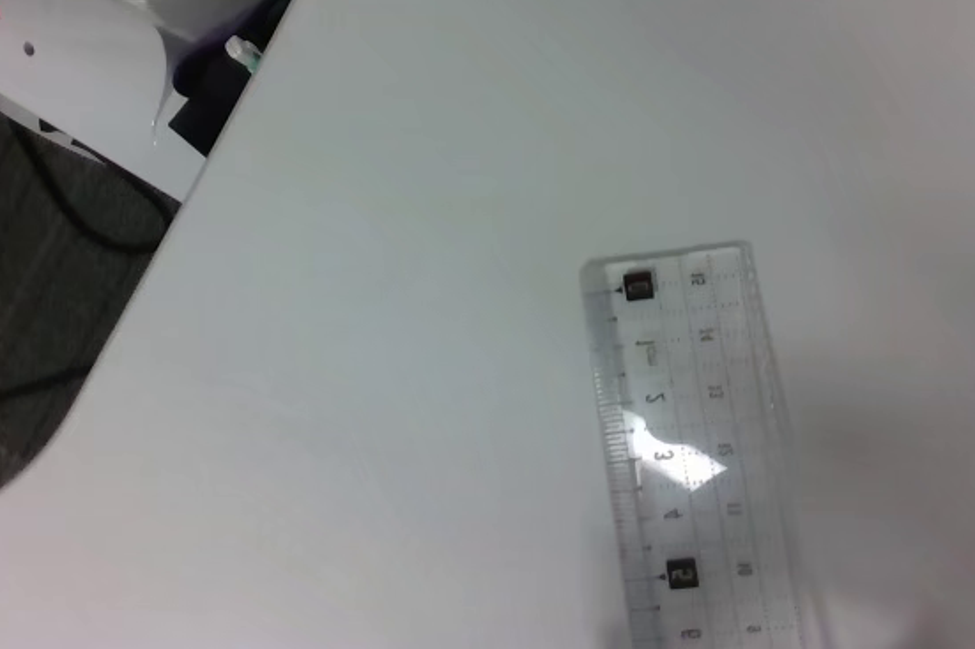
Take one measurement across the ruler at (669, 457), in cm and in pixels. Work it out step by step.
Actual span ≈ 3.1 cm
Endpoints: (608, 465), (782, 444)
Span in the image = sqrt((782 - 608)^2 + (465 - 444)^2) = 175 px
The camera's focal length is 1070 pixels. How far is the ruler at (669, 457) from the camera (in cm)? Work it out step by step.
Distance = focal length * actual span / span in the image = 1070 * 3.1 / 175 = 19.0 cm
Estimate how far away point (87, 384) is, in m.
0.21
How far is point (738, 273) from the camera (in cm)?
19.2
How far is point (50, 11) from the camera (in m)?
0.75
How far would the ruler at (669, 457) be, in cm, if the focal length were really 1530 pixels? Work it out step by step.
Distance = focal length * actual span / span in the image = 1530 * 3.1 / 175 = 27.1 cm
